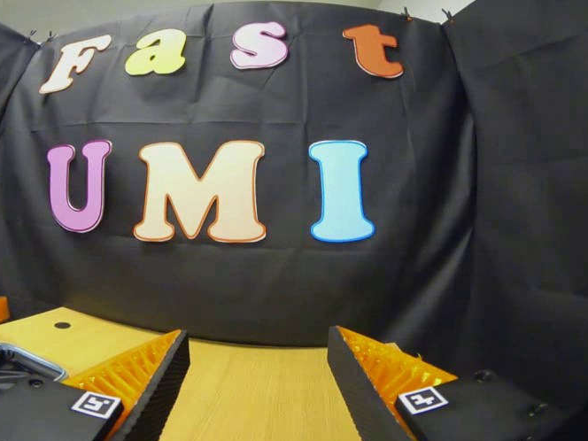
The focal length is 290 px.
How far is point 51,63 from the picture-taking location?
684 mm

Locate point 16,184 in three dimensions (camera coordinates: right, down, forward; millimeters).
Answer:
(-1001, -133, 645)

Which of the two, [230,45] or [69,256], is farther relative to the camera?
[230,45]

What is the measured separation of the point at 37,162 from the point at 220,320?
884 millimetres

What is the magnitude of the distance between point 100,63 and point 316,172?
925 millimetres

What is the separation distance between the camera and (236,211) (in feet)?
2.400

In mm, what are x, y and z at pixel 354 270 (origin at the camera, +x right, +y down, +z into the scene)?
(167, 155, 749)

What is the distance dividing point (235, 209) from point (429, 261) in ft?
1.939

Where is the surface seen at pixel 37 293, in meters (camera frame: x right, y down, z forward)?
(-0.901, 0.323, 0.669)

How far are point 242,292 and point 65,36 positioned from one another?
1.487 m

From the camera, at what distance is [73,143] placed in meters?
0.684

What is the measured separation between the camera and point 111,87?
0.712 metres

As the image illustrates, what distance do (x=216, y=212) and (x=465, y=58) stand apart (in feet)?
3.543

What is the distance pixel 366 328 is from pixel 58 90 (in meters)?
1.436

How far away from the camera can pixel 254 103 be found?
29.78 inches

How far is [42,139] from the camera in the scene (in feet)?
2.197

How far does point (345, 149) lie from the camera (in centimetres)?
76.7

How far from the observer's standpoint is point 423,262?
2.545ft

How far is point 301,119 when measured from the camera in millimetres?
765
